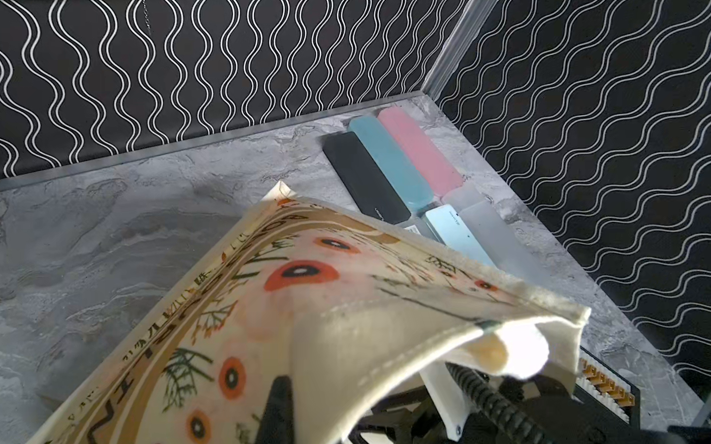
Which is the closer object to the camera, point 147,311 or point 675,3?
point 147,311

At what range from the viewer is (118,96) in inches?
16.69

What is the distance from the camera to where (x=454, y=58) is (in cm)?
81.4

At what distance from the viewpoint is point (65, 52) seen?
0.347 metres

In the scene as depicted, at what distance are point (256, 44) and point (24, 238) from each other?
416 mm

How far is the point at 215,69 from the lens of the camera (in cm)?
48.8

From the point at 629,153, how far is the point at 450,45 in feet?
1.303

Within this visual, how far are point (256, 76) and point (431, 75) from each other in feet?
1.557

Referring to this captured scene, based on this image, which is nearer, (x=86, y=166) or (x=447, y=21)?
(x=86, y=166)

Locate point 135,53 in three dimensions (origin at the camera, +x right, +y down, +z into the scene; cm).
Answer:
(-29.7, -21.3, 39.7)

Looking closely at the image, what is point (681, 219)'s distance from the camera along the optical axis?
60.1 centimetres

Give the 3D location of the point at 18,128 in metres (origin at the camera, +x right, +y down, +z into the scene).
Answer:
(-0.454, -0.118, 0.374)

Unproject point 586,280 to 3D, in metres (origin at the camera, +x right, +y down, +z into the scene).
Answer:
(0.402, 0.096, 0.669)

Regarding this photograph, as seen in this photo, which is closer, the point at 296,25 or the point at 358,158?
the point at 296,25

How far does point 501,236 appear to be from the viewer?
2.177 ft

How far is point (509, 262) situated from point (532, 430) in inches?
22.59

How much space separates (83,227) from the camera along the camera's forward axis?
0.398m

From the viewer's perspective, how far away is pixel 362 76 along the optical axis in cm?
70.4

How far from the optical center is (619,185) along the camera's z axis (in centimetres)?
65.0

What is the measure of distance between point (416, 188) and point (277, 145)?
26.8 centimetres

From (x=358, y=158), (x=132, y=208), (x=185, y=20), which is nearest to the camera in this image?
(x=185, y=20)

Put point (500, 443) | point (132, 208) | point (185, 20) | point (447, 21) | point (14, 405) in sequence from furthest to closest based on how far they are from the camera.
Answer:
point (447, 21) > point (132, 208) > point (185, 20) > point (14, 405) > point (500, 443)

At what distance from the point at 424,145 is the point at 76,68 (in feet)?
1.981
